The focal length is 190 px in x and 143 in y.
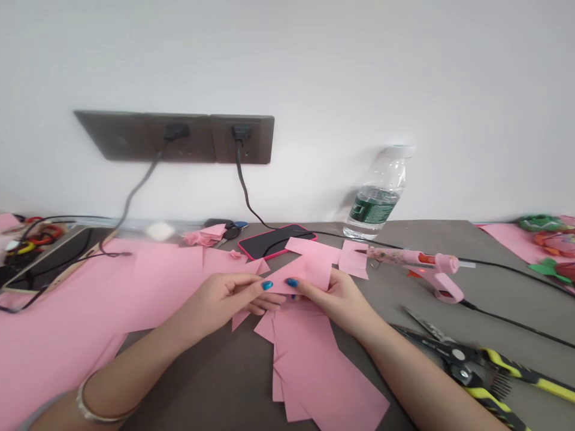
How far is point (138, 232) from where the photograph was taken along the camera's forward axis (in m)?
0.33

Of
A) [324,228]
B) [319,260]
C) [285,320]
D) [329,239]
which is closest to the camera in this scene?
[285,320]

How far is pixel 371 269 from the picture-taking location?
1.100ft

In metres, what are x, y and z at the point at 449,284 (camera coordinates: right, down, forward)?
(0.214, 0.125, 0.289)

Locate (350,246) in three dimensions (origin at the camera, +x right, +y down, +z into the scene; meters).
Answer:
(0.115, 0.078, 0.372)

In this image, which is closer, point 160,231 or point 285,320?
point 285,320

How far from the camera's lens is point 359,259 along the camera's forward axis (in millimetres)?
348

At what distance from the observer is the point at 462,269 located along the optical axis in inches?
14.13

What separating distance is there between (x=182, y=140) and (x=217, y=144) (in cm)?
4.9

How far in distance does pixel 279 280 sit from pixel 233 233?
17.5 centimetres

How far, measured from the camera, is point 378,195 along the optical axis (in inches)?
13.26

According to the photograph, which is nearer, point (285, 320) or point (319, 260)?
point (285, 320)

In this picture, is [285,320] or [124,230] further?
[124,230]

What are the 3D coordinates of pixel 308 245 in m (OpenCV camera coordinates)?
(0.037, 0.076, 0.357)

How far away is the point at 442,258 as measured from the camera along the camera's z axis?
264 mm

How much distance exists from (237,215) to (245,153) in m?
0.19

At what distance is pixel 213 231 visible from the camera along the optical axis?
345 mm

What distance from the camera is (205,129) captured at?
239 mm

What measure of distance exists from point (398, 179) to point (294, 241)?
21.0 centimetres

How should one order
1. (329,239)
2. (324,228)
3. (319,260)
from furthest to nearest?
1. (324,228)
2. (329,239)
3. (319,260)

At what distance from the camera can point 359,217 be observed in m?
0.37

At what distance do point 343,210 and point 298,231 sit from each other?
116 millimetres

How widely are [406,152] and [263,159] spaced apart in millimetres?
200
